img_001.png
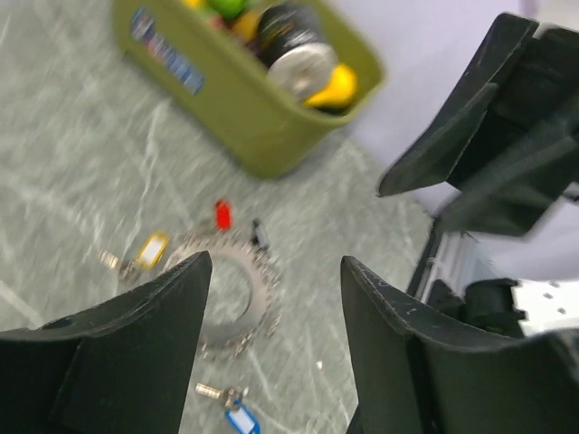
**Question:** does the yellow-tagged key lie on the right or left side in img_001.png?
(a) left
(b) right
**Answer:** (a)

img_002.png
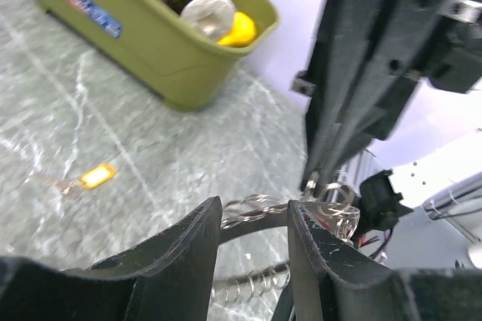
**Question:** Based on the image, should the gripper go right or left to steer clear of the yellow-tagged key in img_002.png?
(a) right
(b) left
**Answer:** (a)

